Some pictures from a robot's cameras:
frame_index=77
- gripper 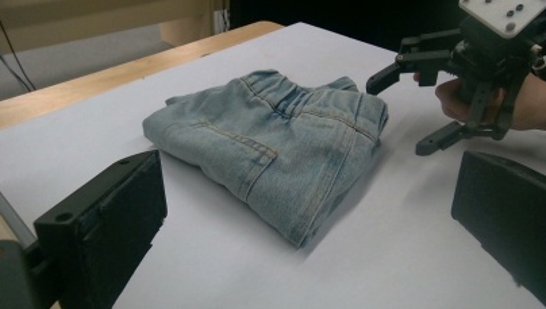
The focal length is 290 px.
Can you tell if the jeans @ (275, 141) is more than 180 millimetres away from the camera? Yes
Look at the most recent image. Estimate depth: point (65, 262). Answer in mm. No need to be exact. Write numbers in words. Fifty-seven millimetres
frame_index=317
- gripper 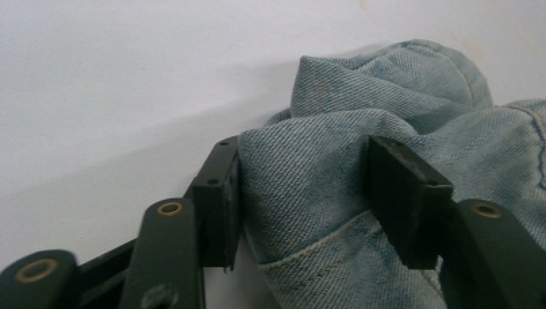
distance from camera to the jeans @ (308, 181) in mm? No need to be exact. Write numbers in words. Eighty-one millimetres
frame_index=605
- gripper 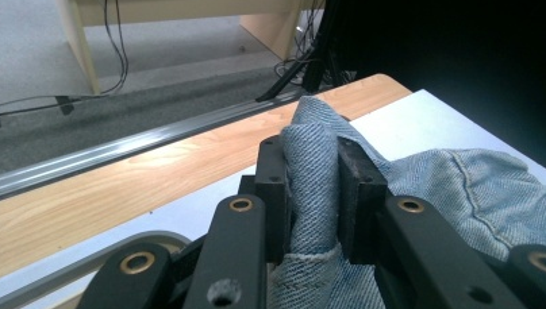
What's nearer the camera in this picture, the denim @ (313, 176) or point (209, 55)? The denim @ (313, 176)
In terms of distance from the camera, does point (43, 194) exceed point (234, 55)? No
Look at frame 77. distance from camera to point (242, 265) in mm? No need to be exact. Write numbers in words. Two hundred fifteen millimetres
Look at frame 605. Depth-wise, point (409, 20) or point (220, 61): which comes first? Point (409, 20)
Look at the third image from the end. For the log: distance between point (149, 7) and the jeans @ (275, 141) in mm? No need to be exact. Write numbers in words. One thousand six hundred twenty-one millimetres
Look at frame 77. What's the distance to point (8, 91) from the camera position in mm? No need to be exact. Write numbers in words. One thousand five hundred forty-six millimetres
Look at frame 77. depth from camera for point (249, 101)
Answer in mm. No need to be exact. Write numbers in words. Two hundred ninety-seven millimetres
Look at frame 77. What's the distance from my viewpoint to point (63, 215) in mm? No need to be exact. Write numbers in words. Fifty-eight millimetres
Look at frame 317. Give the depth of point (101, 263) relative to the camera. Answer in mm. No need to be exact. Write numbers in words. Sixty-two millimetres
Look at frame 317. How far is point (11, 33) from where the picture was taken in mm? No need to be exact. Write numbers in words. Ninety-five millimetres
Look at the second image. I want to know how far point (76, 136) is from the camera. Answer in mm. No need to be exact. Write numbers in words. Ninety-two millimetres
